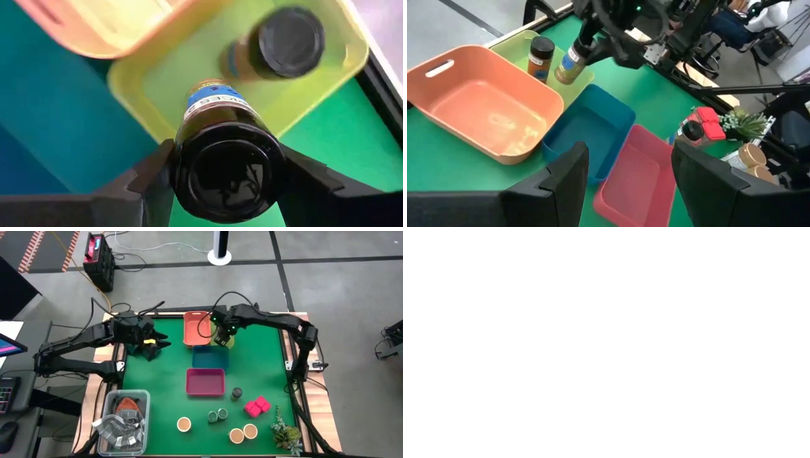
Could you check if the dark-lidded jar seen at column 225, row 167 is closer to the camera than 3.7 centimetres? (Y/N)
N
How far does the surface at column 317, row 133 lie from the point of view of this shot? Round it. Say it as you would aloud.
twenty-five centimetres
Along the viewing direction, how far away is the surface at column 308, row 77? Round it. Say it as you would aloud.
twenty-three centimetres
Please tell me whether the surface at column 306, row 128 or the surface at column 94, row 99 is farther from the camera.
the surface at column 306, row 128
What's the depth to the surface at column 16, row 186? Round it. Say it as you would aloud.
eighteen centimetres
